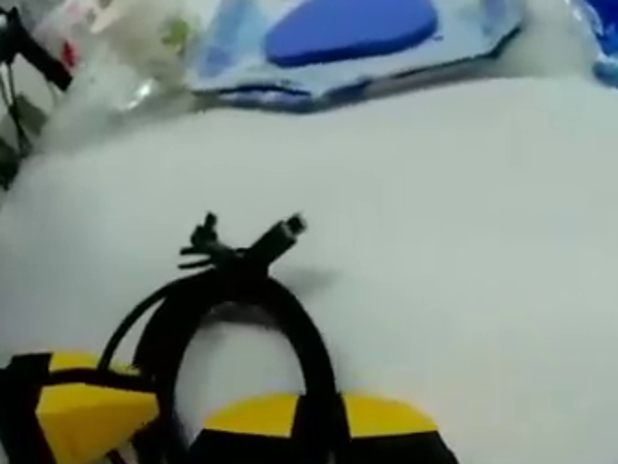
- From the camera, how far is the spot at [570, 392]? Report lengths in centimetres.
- roughly 9.4 cm
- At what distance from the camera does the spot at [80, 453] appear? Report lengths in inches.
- roughly 4.1 in
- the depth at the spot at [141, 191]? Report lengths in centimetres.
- roughly 23.4 cm
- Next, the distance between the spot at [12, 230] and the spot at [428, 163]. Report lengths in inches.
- roughly 16.0 in
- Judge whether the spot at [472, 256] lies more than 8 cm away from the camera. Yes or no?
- yes
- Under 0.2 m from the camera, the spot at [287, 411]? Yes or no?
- yes
